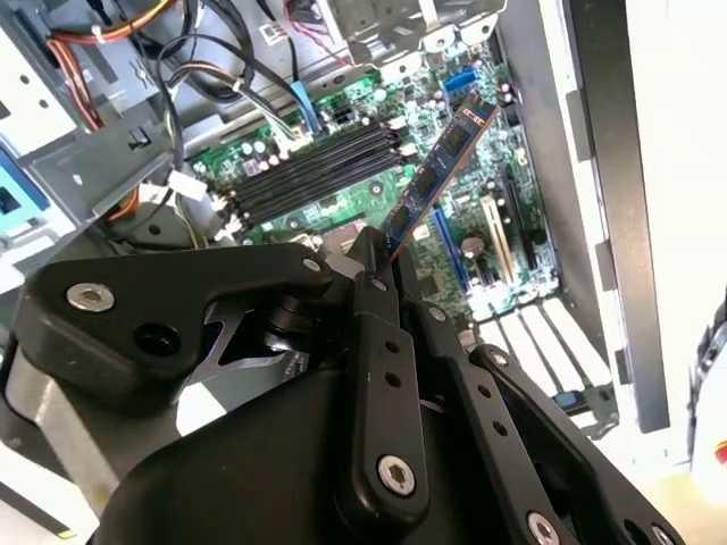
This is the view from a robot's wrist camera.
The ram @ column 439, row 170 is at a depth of 14.4 centimeters.
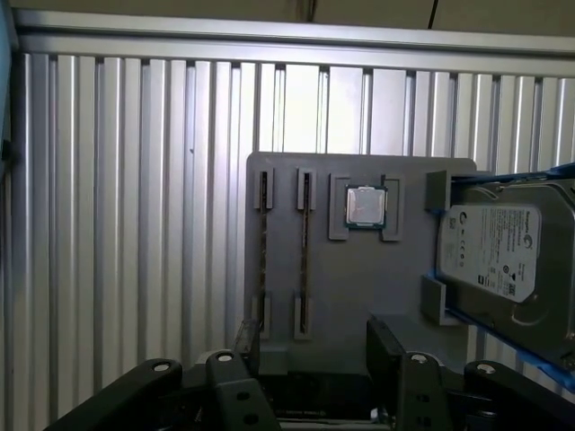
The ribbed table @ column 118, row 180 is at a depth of 31.4 centimeters.
